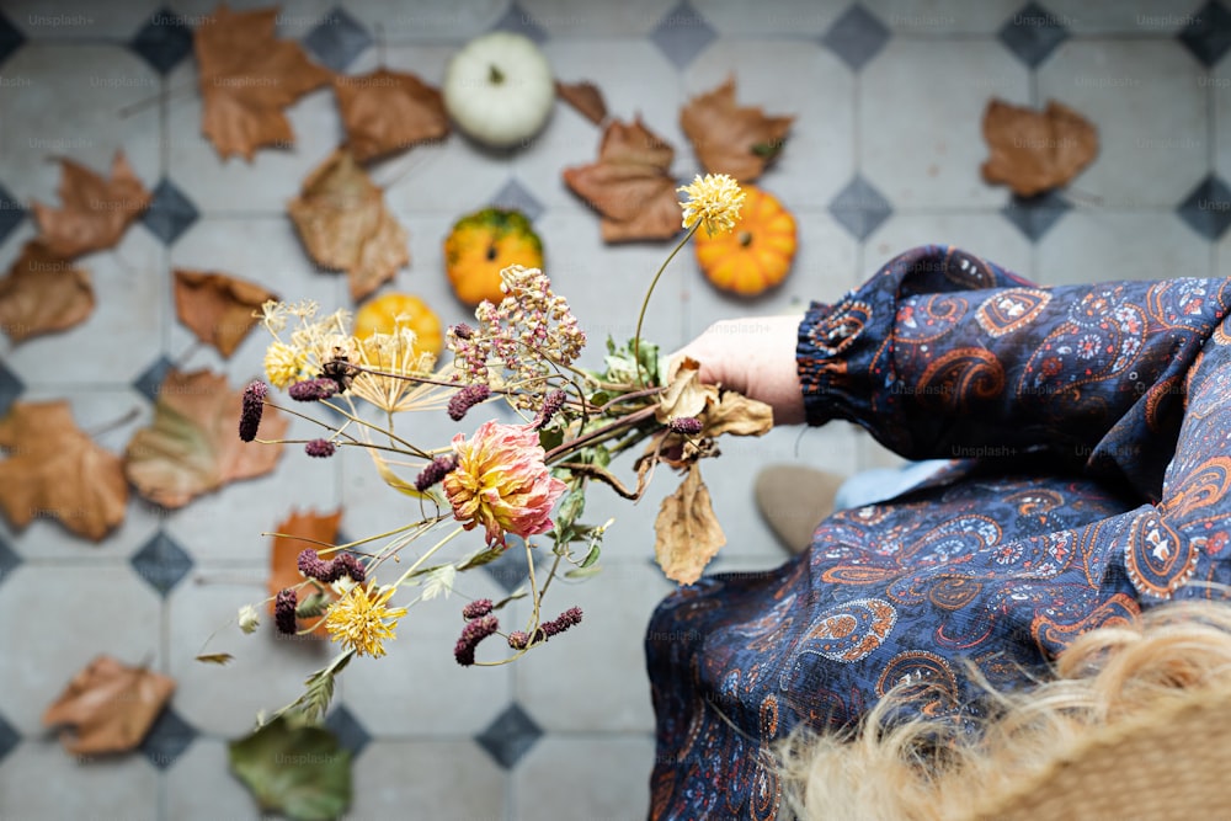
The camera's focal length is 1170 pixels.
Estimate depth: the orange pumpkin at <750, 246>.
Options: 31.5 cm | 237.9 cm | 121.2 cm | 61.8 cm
121.2 cm
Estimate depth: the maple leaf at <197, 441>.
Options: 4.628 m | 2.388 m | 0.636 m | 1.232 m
1.232 m
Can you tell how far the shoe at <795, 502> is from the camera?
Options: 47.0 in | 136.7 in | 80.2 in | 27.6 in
47.0 in
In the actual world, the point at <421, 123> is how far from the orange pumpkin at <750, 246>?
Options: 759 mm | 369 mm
369 mm
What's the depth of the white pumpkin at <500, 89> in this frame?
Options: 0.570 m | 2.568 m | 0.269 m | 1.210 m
1.210 m
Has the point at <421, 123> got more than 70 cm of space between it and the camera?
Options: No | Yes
Yes
